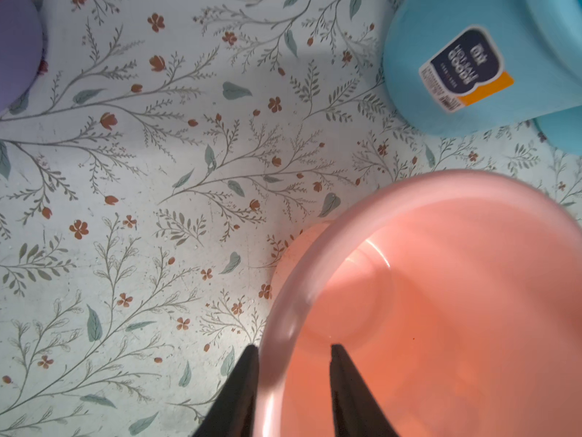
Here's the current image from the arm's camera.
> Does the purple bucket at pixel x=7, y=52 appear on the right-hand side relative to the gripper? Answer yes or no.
No.
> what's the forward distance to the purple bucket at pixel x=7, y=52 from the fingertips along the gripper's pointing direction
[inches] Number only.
6.7
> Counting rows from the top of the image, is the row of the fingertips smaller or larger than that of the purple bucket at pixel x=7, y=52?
Larger.
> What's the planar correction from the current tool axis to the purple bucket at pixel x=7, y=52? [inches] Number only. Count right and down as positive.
-9.1, -4.4
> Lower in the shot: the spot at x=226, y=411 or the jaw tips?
The spot at x=226, y=411.
